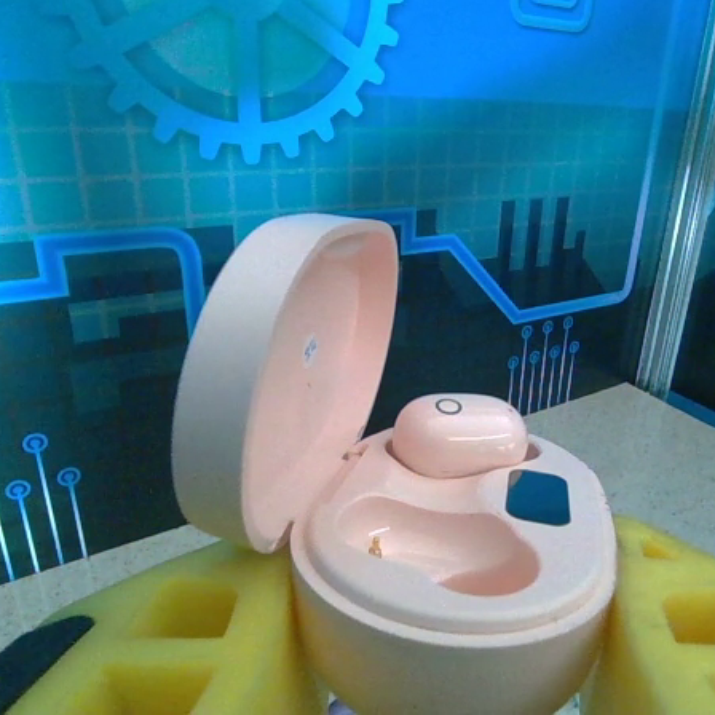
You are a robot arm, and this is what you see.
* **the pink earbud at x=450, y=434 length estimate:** 2.0 centimeters
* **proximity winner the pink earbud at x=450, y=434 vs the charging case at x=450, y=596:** The charging case
